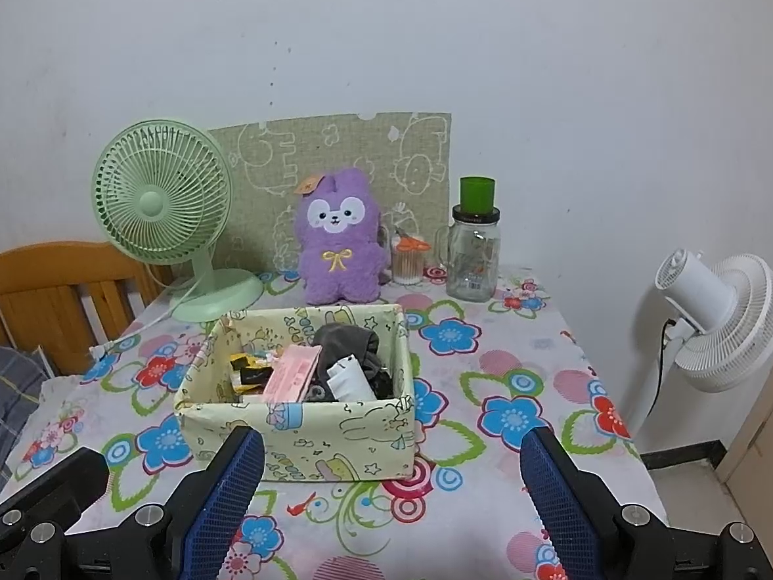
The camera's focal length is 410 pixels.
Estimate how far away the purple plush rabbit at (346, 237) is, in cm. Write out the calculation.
Real size ≈ 12.3 cm
Opposite edges: (301, 247), (378, 231)
Size in pixels = √((378 - 301)² + (247 - 231)²) = 79 px
Distance from the camera = focal length × real size / size in pixels = 410 × 12.3 / 79 = 63.8 cm
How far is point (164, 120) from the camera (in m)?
0.416
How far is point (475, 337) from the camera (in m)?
0.539
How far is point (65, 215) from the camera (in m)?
0.667
